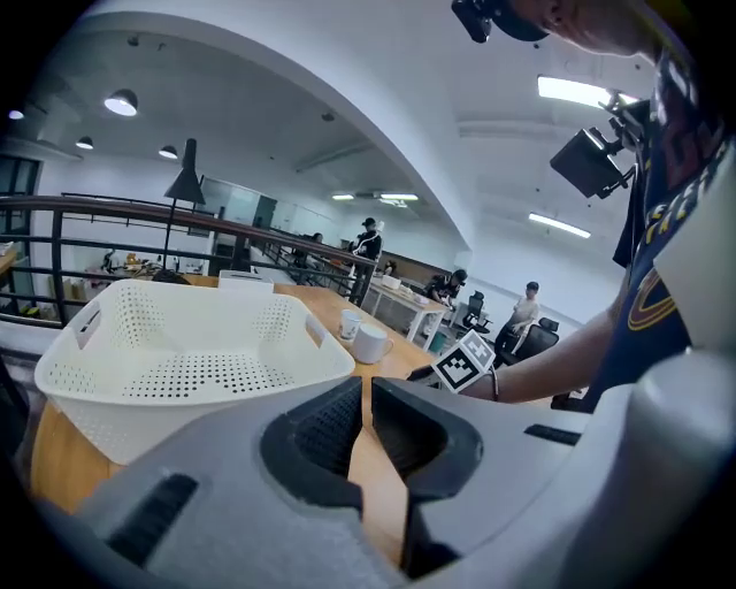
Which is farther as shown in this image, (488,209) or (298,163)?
(298,163)

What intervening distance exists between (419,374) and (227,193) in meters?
6.71

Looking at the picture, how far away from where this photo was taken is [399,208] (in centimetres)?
537.0

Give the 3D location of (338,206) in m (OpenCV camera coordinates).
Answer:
(-1.069, -3.218, 5.997)

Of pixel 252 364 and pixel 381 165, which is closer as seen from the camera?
pixel 252 364

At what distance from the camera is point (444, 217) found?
9.135 ft

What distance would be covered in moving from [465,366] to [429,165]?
2.41 m

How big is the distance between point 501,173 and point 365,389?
4.00 meters

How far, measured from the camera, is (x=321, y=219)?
597.6 cm

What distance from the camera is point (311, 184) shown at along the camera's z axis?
213.71 inches

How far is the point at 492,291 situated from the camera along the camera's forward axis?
3.78m

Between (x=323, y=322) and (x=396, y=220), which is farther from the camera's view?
(x=396, y=220)

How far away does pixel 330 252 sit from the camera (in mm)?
1444

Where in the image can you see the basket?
(173, 346)

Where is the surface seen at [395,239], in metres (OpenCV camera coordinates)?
(0.907, -1.756, 5.534)

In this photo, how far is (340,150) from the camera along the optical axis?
3476mm

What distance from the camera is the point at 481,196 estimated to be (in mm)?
3333

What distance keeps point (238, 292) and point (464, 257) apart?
4960 mm
